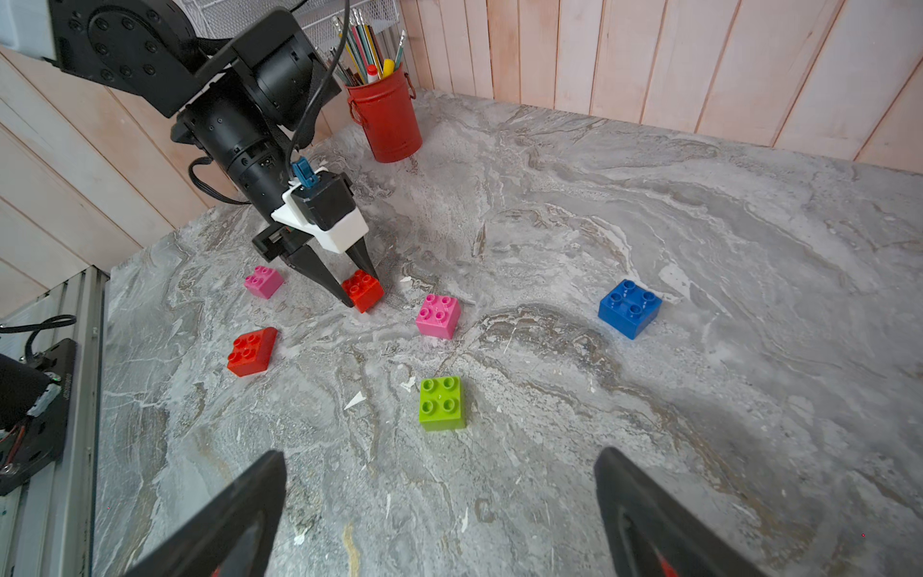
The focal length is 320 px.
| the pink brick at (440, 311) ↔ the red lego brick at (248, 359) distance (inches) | 7.9 |
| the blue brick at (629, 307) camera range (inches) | 10.0 |
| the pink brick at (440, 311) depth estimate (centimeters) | 30.0 |
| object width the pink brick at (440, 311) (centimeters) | 3.7 |
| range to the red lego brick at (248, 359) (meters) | 0.326 |
